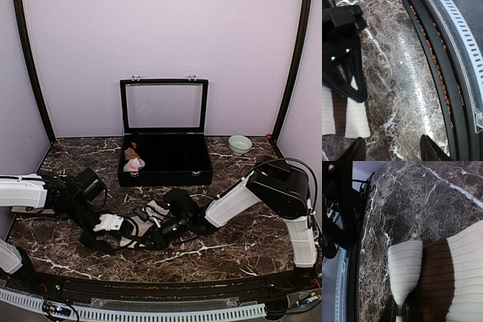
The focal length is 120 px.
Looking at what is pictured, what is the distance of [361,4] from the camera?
183mm

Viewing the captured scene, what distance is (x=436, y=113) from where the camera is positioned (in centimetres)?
16.7

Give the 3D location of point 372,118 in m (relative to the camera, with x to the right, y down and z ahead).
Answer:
(-0.041, 0.053, 0.152)

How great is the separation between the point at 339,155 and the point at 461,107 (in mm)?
212

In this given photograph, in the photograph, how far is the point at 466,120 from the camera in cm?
17.3

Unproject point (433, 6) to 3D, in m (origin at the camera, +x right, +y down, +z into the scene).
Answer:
(0.069, -0.152, 0.202)

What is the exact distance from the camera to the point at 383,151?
0.146 metres

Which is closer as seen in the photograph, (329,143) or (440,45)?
(329,143)

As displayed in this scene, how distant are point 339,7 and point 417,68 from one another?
13.2cm

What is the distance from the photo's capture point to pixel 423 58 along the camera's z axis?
17.9 centimetres

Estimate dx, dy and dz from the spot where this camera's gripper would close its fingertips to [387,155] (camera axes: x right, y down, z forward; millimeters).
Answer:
(-13, 57, 53)

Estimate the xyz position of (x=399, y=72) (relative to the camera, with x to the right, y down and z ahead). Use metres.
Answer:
(-0.005, -0.012, 0.169)

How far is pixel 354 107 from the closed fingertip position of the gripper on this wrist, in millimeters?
65

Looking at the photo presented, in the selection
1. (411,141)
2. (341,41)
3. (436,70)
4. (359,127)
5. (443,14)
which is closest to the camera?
(341,41)

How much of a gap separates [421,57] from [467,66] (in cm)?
8.7

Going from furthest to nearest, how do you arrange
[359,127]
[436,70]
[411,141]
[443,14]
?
1. [443,14]
2. [436,70]
3. [411,141]
4. [359,127]

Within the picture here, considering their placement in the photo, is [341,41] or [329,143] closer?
[341,41]

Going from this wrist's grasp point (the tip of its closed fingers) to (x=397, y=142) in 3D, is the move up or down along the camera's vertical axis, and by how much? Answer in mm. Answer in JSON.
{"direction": "down", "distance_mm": 35}

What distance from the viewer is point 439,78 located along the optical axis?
183mm

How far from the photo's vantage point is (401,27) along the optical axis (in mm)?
184

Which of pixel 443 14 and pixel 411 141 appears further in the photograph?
pixel 443 14

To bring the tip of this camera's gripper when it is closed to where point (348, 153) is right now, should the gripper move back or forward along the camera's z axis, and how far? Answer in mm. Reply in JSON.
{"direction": "back", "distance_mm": 32}

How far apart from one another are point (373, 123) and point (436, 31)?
0.612 ft

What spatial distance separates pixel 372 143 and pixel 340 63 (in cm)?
12.6

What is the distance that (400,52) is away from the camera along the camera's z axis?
0.175 metres

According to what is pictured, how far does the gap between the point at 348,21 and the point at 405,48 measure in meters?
0.106

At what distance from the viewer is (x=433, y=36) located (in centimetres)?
18.9
